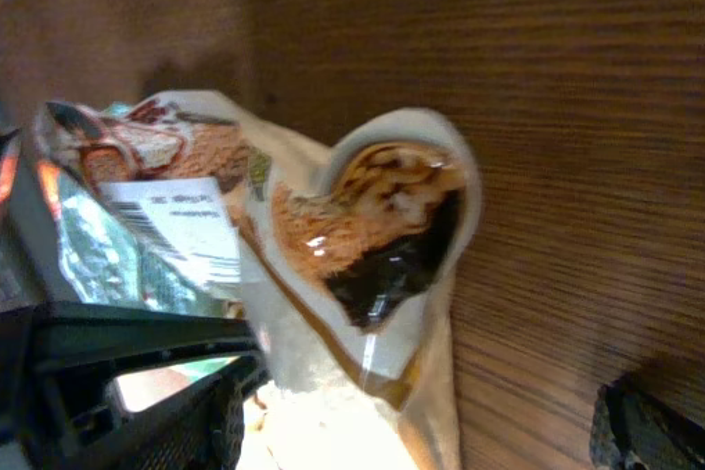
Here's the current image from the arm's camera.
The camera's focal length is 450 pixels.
The alignment correction needed for the label at (172, 211) in the gripper's frame is 3.2 inches left and 0.7 inches up.
The distance from the camera to the label at (172, 211) is 5.9 inches.
Aligning the TCP with the barcode at (129, 210) requires a shift to the left.
In the gripper's forward direction, the gap from the tips to the barcode at (129, 210) measures 2.9 inches.
Seen from the wrist camera, the barcode at (129, 210) sits off the gripper axis vertically, at 0.6 inches up.
